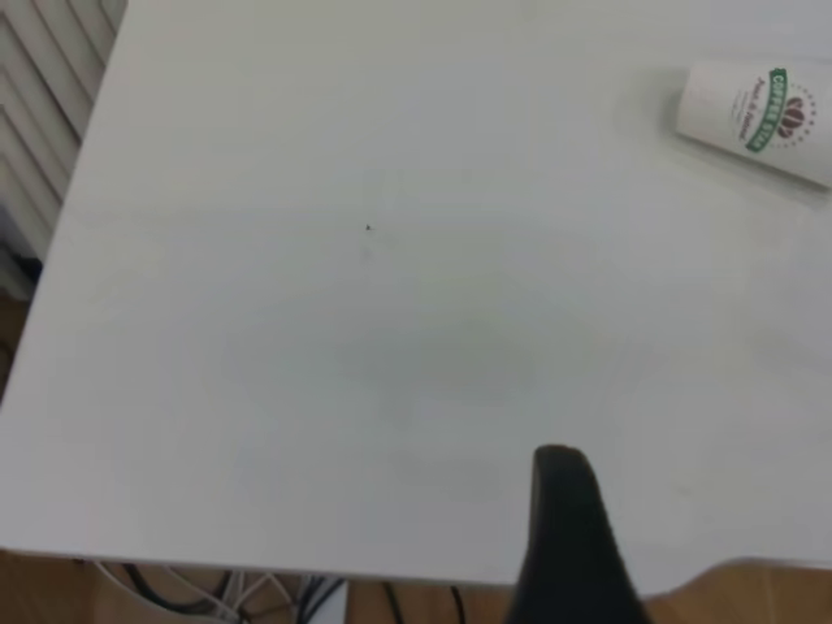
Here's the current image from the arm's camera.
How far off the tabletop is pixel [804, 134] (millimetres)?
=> 53 mm
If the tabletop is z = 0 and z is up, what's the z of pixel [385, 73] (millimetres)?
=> 0 mm
